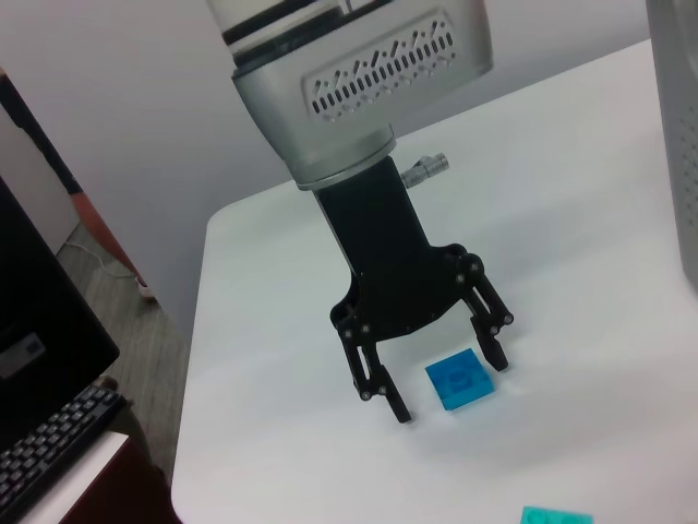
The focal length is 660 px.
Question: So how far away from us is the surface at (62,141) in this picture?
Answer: 0.769 m

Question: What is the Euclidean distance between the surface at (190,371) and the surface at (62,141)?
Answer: 0.401 m

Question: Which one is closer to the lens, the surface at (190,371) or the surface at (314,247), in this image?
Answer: the surface at (190,371)

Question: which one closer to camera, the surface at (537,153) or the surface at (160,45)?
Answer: the surface at (537,153)

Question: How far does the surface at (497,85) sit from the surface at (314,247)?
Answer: 0.309 m

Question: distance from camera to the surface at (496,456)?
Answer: 0.354 m

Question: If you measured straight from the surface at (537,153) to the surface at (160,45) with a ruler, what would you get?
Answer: 0.407 m

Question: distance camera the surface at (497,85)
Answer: 0.743 m

